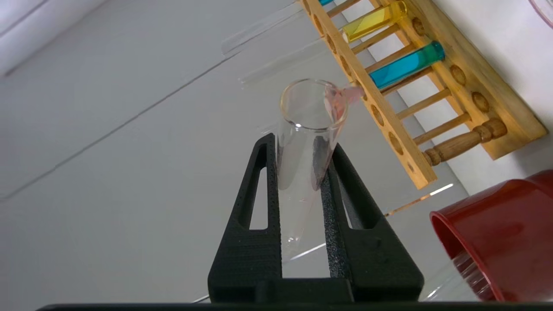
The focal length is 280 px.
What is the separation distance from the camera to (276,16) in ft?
1.82

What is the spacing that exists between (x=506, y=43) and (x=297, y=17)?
0.41m

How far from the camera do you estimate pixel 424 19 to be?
0.790 feet

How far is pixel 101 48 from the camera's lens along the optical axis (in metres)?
0.69

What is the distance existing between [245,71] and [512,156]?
1.417 feet

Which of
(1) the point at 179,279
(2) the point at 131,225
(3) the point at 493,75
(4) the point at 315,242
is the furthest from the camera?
(2) the point at 131,225

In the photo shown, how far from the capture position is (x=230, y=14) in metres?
0.59

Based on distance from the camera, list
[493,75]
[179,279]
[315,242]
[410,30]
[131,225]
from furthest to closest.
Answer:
[131,225] → [179,279] → [315,242] → [410,30] → [493,75]

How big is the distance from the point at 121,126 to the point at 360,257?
64.8cm

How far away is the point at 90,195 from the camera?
1.933 feet

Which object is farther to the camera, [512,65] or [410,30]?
[410,30]

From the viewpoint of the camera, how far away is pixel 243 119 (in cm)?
52.0

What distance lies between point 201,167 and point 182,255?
15.9 centimetres

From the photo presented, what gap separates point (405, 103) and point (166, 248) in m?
0.48

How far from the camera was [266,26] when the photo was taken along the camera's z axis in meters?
0.56

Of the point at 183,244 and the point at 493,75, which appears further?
the point at 183,244

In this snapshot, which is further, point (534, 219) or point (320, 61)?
point (320, 61)

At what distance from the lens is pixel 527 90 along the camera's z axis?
0.628ft

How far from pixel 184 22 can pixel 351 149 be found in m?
0.47

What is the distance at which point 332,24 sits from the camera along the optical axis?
265mm

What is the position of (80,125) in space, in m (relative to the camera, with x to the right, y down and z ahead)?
(-0.452, -0.064, 0.647)

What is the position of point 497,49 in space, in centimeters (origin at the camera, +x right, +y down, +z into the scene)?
(16.0, -7.5, 19.8)

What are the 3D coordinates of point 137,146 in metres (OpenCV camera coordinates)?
(-0.286, -0.015, 0.582)
